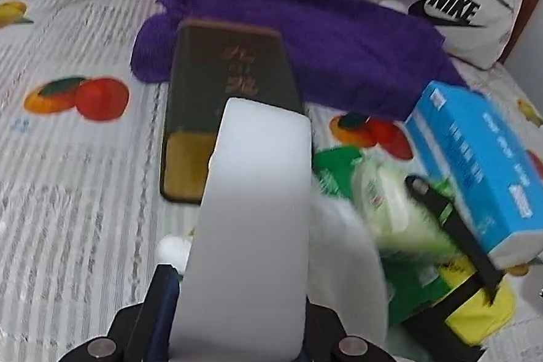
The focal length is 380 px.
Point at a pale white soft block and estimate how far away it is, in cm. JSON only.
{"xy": [239, 317], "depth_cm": 7.7}
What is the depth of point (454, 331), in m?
0.169
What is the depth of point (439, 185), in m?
0.206
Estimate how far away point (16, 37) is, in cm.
30.6
